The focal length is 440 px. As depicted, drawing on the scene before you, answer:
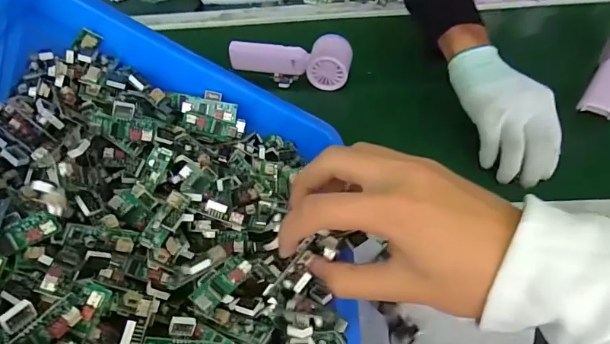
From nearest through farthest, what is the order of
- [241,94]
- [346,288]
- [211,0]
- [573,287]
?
[573,287] → [346,288] → [241,94] → [211,0]

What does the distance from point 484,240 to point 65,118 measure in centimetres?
25.2

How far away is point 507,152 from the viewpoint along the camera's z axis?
448 mm

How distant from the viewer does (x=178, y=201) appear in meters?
0.272

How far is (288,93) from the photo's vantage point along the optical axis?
607 millimetres

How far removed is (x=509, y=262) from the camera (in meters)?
0.205

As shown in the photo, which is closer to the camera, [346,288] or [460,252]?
[460,252]

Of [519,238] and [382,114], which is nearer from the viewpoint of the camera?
[519,238]

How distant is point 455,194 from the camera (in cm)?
22.5

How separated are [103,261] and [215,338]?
0.250ft

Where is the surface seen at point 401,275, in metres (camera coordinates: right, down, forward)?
(0.051, 0.054, 0.230)

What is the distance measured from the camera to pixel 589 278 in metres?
0.194

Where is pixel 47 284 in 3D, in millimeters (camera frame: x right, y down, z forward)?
(-117, 51, 200)

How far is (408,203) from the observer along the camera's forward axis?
0.211m

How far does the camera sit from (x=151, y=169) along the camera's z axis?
29.0 cm

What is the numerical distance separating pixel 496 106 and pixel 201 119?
0.983 ft

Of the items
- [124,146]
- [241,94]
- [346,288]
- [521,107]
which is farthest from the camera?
[521,107]

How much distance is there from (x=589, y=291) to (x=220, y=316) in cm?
18.6

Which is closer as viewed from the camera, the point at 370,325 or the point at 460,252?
the point at 460,252

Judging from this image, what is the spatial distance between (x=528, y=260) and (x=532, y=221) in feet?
0.062

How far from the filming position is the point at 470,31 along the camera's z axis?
1.609 ft

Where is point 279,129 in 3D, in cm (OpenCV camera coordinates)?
(-2.1, -3.5, 36.6)

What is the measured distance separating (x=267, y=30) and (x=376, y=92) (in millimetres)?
247
